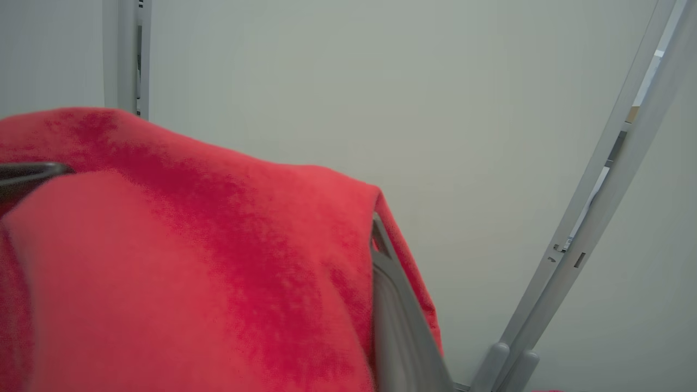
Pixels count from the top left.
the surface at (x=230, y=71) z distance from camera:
560 mm
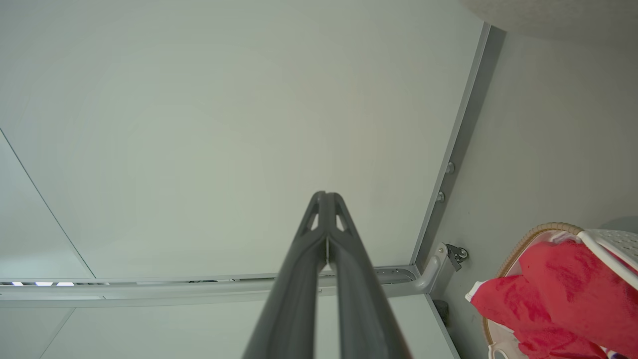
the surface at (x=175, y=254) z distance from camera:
797 mm
